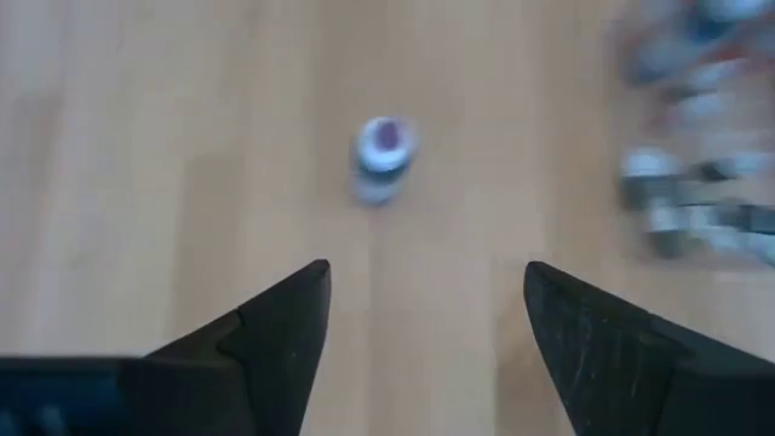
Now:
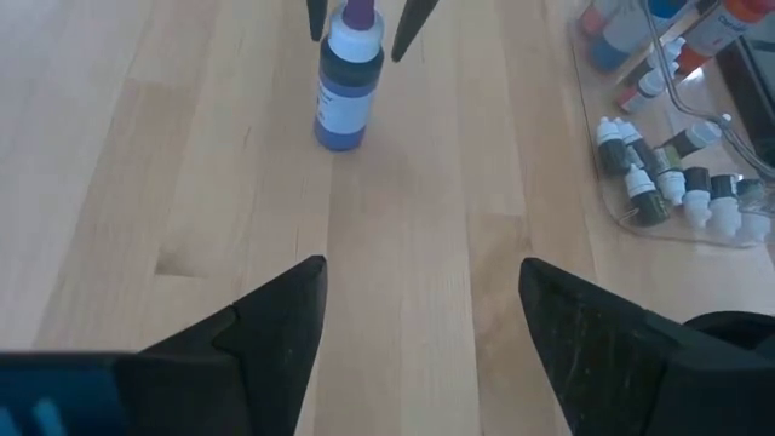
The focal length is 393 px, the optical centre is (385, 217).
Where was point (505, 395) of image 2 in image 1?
[518, 417]
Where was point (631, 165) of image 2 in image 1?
[656, 202]
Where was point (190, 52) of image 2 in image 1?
[237, 116]
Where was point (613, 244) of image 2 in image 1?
[630, 277]
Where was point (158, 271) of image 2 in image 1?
hidden
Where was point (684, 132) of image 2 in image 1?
[720, 164]
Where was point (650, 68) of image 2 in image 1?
[693, 93]
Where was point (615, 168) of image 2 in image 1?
[641, 204]
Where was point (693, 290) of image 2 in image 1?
[704, 318]
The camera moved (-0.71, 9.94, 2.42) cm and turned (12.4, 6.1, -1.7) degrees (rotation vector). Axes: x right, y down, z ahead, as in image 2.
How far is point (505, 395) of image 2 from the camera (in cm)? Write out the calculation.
In image 1: (518, 417)
Lens distortion: small
Without the rotation = (518, 417) rotated by (-12.4, -6.1, 1.7) degrees = (481, 534)
Disparity in y = 534 − 395 = 139 px
Pixels from centre = 534 − 217 = 317 px
Depth = (focal length × move down − pixels from centre × move ahead) / disparity = (393 × 9.94 − 317 × 2.42) / 139 = (3906.42 − 767.14) / 139 = 3139.28 / 139 = 22.6 cm
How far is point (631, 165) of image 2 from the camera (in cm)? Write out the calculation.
In image 1: (656, 202)
Lens distortion: small
Without the rotation = (656, 202) rotated by (-12.4, -6.1, 1.7) degrees = (601, 293)
Disparity in y = 293 − 165 = 128 px
Pixels from centre = 293 − 217 = 76 px
Depth = (focal length × move down − pixels from centre × move ahead) / disparity = (393 × 9.94 − 76 × 2.42) / 128 = (3906.42 − 183.92) / 128 = 3722.5 / 128 = 29.1 cm
